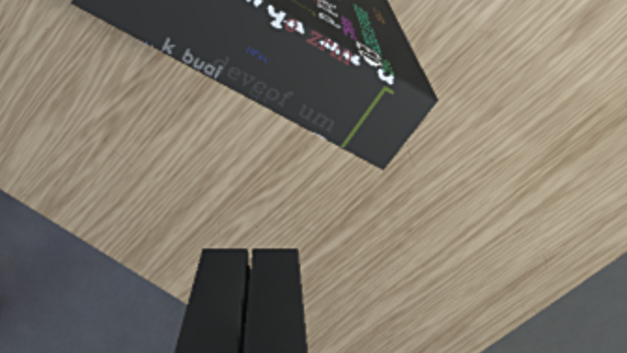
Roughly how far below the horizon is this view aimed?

approx. 58°

